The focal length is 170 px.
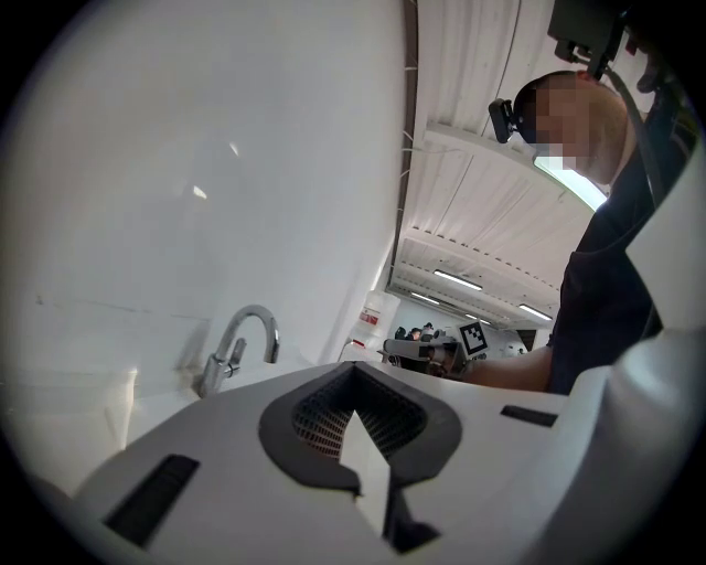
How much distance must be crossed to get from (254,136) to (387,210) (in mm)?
1731

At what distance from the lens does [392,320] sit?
129.2 centimetres

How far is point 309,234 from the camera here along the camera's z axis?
0.606 meters

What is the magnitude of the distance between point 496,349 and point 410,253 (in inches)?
212.34

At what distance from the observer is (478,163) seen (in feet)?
4.394

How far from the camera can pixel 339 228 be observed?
0.829 m

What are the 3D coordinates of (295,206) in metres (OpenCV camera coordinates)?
(-0.179, -0.225, 0.475)

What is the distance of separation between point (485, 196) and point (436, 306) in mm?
4848

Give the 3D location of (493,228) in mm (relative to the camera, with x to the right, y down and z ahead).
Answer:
(2139, -784, 2062)

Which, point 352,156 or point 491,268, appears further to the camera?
point 491,268

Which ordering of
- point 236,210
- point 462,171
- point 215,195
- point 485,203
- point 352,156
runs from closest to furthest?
point 215,195, point 236,210, point 352,156, point 462,171, point 485,203

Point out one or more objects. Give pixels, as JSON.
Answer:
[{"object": "faucet", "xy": [237, 348]}]

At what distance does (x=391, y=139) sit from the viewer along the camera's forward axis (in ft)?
3.389

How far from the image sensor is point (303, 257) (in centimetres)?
62.5

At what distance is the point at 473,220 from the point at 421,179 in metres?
1.035

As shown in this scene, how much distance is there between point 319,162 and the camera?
48.8 centimetres

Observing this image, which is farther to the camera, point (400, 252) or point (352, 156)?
point (400, 252)

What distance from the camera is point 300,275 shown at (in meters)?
0.644
